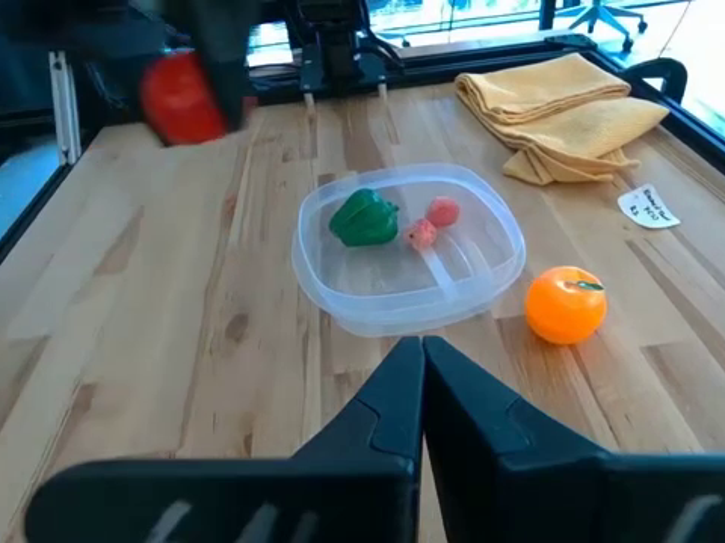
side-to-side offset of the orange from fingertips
11.5 cm right.
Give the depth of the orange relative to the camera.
32.2 cm.
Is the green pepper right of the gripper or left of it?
Left.
